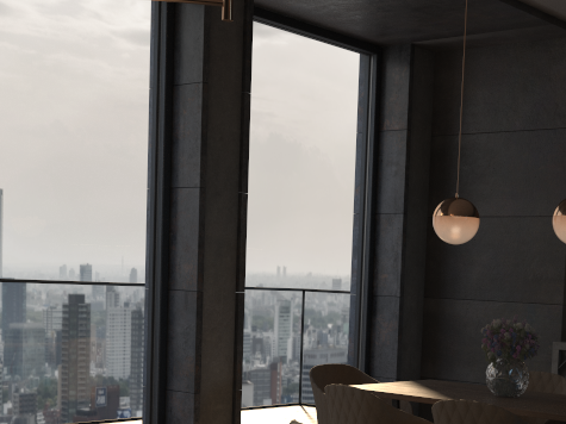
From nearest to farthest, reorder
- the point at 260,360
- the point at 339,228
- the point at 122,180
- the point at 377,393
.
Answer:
the point at 377,393
the point at 122,180
the point at 260,360
the point at 339,228

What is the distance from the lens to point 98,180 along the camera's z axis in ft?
20.2

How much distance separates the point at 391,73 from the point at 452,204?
272cm

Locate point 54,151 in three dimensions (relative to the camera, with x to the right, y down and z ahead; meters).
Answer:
(-1.21, -0.30, 5.96)

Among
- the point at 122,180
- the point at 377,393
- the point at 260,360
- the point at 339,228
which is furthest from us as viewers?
the point at 339,228

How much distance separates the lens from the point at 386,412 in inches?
179

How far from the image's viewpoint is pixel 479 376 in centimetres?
745

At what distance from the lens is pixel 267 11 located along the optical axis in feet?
23.2

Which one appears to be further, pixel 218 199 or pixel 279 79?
pixel 279 79

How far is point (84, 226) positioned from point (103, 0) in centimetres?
125

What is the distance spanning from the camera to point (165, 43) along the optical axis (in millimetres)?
6477

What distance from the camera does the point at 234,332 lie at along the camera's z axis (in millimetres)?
6486

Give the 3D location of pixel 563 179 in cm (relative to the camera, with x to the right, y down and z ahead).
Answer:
(190, -23, 711)

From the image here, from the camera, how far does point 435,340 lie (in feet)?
25.4

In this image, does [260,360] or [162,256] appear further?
[260,360]

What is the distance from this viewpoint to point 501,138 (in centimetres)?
749

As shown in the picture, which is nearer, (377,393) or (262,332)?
(377,393)

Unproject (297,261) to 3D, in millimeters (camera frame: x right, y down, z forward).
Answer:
(98, 337, 7277)

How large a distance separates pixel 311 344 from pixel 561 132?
7.40 ft

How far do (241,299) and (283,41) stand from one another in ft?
5.95

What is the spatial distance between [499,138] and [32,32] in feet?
10.7

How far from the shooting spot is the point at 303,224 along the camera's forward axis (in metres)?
7.33

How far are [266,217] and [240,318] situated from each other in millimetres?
866
